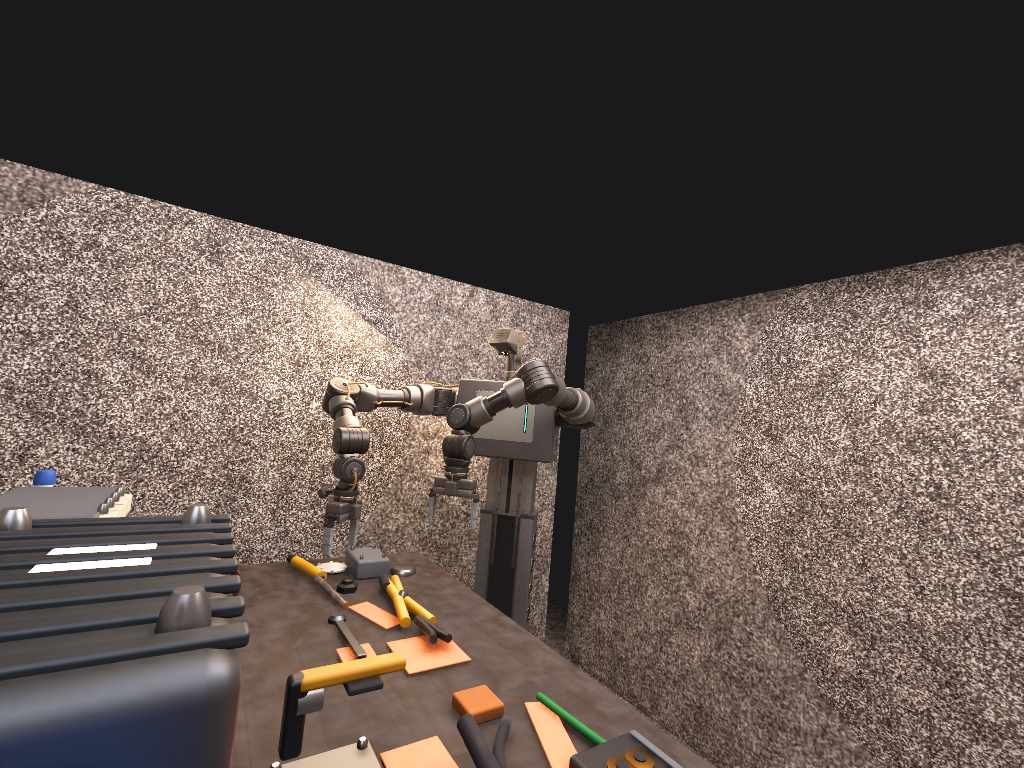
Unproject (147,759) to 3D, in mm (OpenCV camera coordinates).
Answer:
(-225, 232, 285)

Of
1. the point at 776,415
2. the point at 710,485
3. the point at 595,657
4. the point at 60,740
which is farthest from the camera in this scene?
the point at 595,657

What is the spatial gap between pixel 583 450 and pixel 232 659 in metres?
2.368

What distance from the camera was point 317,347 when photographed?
1726 millimetres

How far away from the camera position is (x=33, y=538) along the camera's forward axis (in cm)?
52.3

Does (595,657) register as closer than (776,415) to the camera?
No

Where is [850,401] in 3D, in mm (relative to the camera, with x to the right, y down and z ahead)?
(1139, 59, 1552)

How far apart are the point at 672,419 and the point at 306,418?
1563mm

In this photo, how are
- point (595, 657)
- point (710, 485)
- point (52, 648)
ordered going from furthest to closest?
point (595, 657) → point (710, 485) → point (52, 648)

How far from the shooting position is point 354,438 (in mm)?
1262

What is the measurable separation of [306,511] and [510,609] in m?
0.836

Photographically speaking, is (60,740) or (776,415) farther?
(776,415)

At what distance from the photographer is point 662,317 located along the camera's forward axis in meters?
2.258

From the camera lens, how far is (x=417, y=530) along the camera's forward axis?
1919 millimetres

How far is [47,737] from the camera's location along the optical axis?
261 mm

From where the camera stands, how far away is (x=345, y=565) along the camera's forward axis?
1271mm

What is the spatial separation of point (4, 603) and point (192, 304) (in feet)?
4.617

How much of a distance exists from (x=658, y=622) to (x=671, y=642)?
92mm

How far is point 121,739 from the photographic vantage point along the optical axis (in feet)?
0.913

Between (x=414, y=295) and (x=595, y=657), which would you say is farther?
(x=595, y=657)

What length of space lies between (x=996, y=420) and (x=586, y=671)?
202.2 centimetres

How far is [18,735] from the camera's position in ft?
0.840

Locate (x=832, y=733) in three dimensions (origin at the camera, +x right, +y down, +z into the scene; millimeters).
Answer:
(1029, 1123, 1482)
